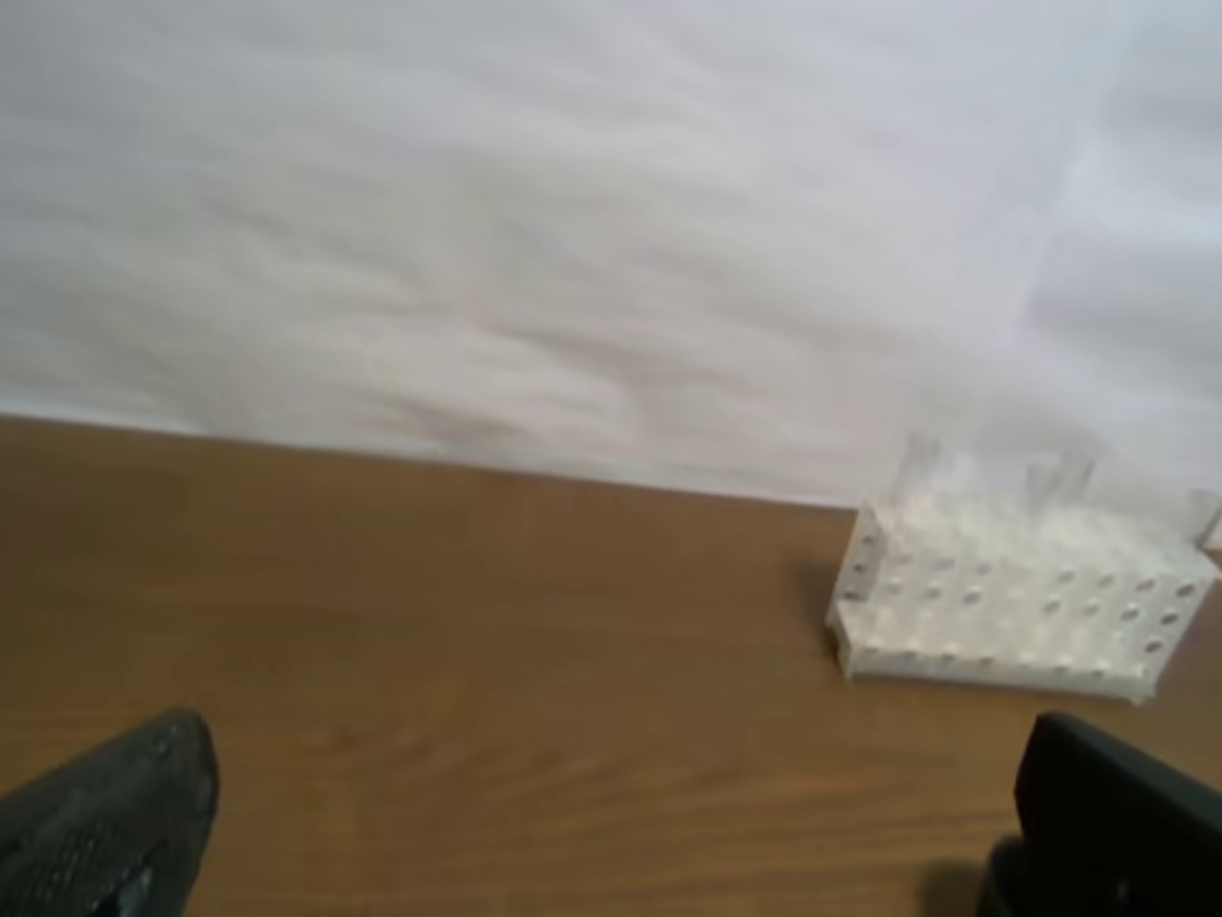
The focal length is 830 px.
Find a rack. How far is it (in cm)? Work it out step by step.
Location: (1019, 594)
Endpoints: (847, 554), (1214, 587)
Span in the image = sqrt((1214 - 847)**2 + (587 - 554)**2) = 368 px
Real span ~ 19.0 cm
Distance = focal length * real span / span in the image = 830 * 19.0 / 368 = 42.9 cm
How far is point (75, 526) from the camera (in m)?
0.498
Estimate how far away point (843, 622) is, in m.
0.461
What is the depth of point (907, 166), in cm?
52.1
